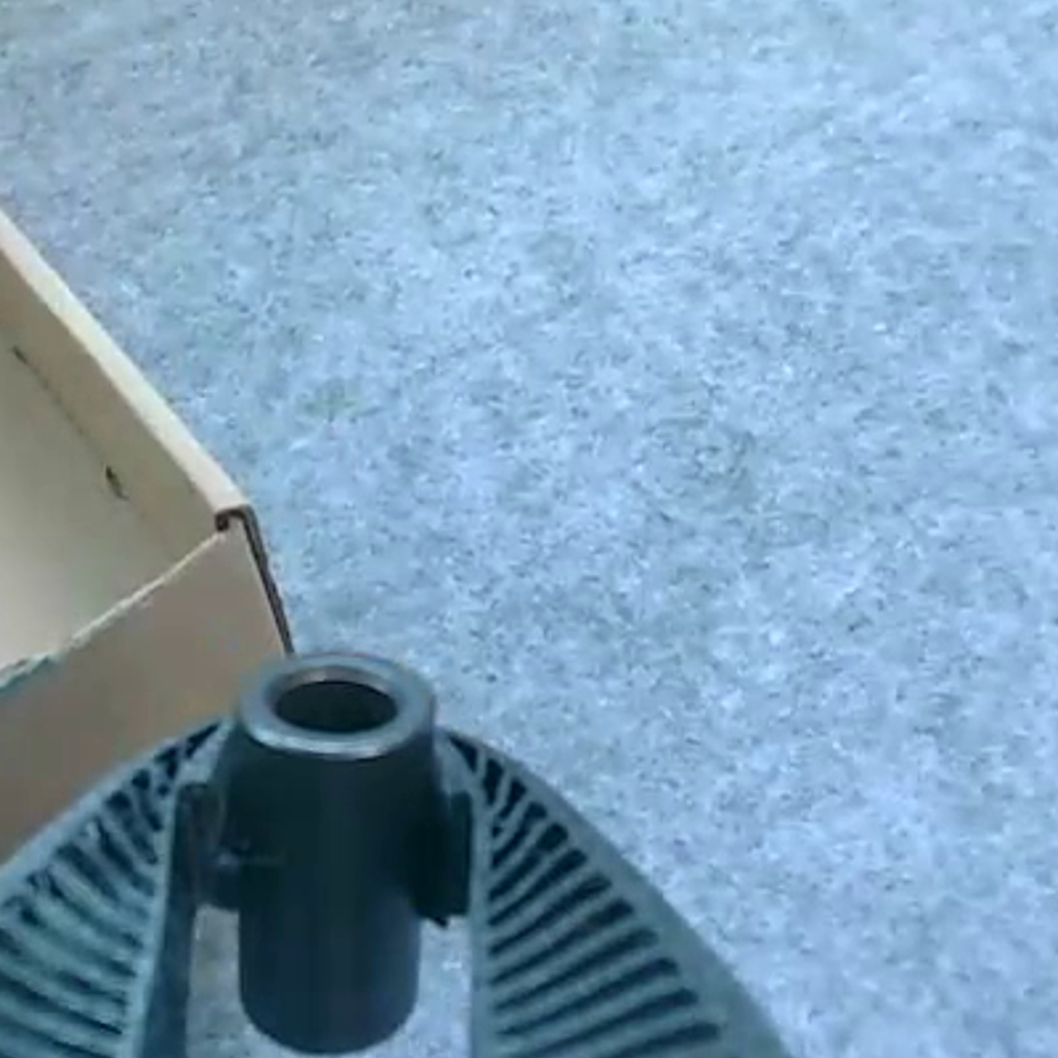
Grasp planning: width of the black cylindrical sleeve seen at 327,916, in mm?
about 18 millimeters
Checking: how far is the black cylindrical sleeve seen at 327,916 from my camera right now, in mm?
about 118 millimeters
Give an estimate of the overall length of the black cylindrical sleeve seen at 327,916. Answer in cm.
about 4.1 centimeters
